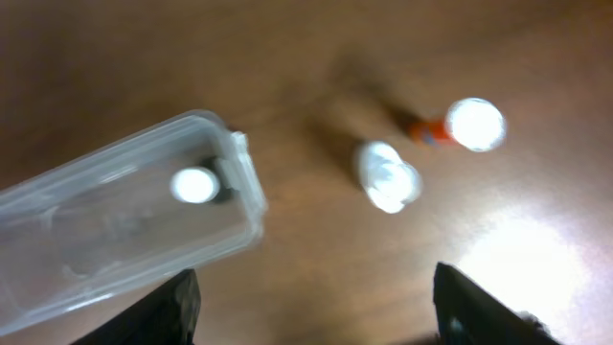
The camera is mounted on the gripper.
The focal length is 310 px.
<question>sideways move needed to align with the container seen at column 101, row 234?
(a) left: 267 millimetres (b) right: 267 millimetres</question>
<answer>(a)</answer>
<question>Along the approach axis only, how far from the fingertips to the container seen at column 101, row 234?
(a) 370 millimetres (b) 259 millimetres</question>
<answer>(b)</answer>
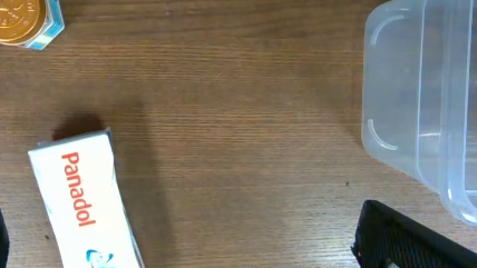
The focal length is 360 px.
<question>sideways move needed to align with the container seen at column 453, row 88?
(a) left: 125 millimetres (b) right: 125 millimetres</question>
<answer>(b)</answer>
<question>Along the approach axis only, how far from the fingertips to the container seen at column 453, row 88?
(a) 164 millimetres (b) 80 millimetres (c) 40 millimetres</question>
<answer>(b)</answer>
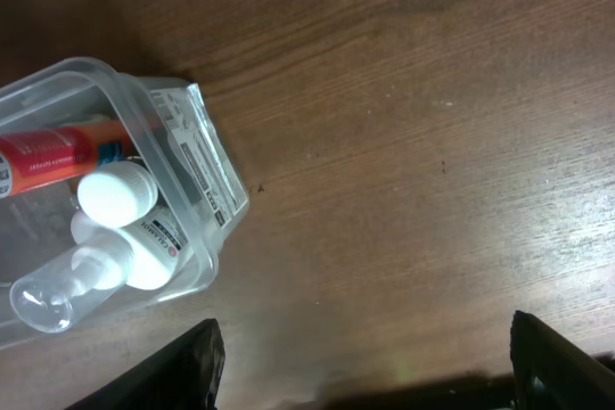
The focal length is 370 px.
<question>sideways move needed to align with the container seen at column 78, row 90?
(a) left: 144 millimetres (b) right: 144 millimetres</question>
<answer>(a)</answer>
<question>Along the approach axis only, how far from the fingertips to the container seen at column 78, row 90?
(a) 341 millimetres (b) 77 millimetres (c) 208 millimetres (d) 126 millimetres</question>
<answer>(d)</answer>
